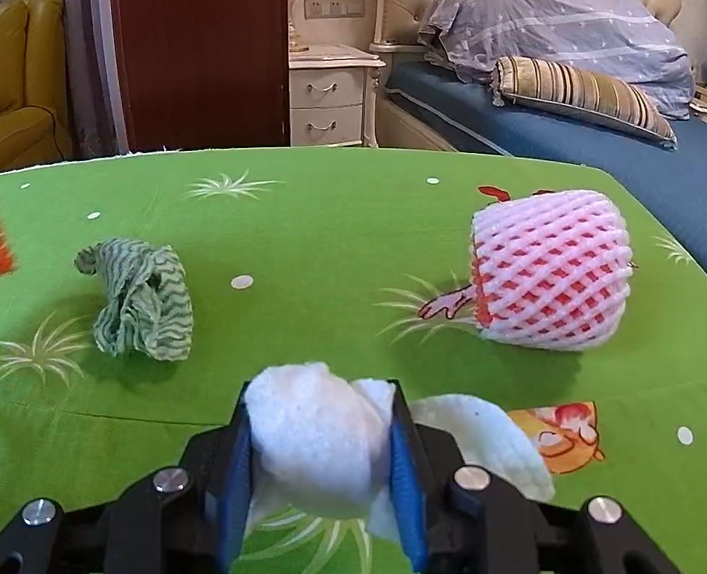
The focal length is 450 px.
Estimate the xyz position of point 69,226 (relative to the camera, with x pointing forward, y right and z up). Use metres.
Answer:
(0.298, -0.222, 0.048)

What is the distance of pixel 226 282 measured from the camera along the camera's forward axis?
0.808 feet

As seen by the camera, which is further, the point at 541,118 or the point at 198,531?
the point at 541,118

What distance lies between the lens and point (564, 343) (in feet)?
0.611

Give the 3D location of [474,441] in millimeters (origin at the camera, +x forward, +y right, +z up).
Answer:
(103, 30, -38)

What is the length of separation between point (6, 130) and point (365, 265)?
1164 millimetres

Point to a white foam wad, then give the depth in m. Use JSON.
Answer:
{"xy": [316, 440], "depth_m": 0.094}

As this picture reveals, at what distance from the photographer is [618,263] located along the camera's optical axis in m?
0.169

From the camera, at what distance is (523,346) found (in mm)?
197

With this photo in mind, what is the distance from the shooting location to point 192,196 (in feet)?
1.094

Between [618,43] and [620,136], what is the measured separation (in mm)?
701

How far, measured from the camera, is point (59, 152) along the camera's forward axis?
46.92 inches

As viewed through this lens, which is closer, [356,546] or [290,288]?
[356,546]

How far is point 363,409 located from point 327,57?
159.7cm

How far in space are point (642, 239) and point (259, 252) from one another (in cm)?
29.8

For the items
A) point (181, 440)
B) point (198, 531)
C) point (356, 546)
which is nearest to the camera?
point (198, 531)

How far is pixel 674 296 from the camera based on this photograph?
25.1cm

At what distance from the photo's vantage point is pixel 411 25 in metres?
1.629
